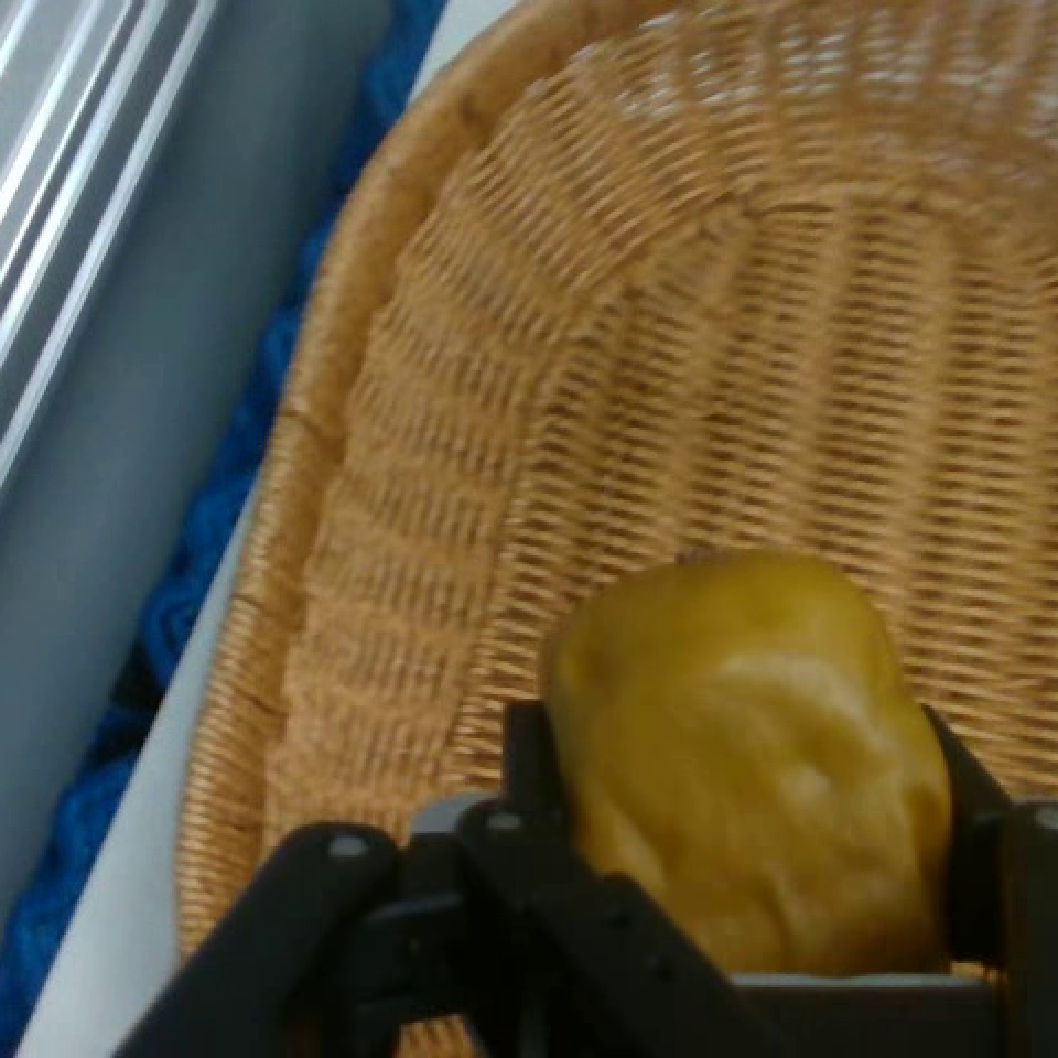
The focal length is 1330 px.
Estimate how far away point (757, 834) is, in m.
0.146
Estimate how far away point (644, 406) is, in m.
0.367
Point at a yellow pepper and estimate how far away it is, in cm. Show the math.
Location: (750, 761)
Edges: (575, 818), (936, 738)
Apparent span = √((936 - 575)² + (818 - 738)²) = 370 px
True span ≈ 4.3 cm
Depth = focal length × true span / apparent span = 1330 × 4.3 / 370 = 15.5 cm
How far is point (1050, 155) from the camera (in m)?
0.361
